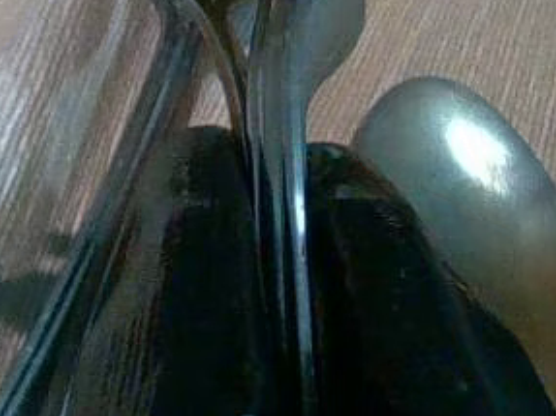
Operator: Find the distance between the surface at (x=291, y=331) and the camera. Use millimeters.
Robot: 72
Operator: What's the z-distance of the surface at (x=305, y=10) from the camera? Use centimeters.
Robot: 11
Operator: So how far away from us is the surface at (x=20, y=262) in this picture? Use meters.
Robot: 0.13
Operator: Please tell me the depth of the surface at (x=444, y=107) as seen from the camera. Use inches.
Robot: 6
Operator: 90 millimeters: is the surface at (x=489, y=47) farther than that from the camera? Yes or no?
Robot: Yes
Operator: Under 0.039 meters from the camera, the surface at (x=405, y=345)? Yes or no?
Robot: No
